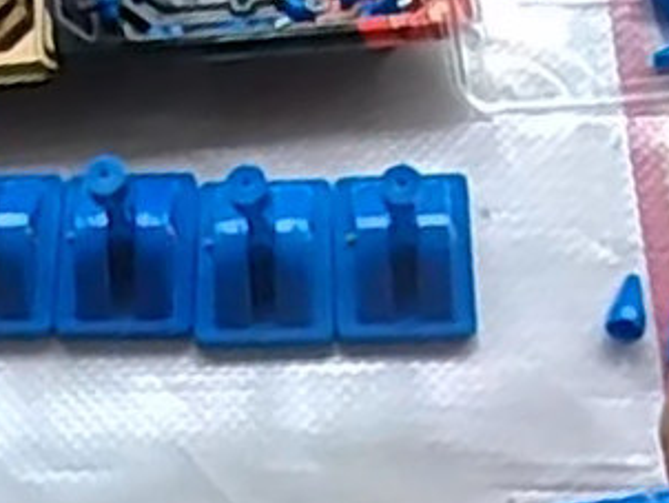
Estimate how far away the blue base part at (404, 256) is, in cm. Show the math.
Opposite edges: (404, 165), (404, 345)
Physical span: about 4.4 cm
Apparent span = 345 - 165 = 180 px
Focal length: about 1560 px
Depth = focal length * physical span / apparent span = 1560 * 4.4 / 180 = 38.1 cm
